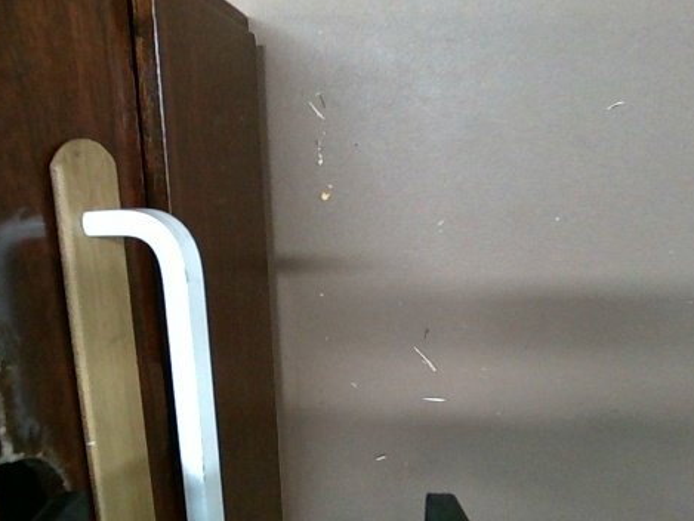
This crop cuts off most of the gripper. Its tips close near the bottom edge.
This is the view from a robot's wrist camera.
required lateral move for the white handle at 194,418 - Left.
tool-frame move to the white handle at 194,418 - Left: 1.9 cm, up: 2.4 cm, forward: 0.7 cm.
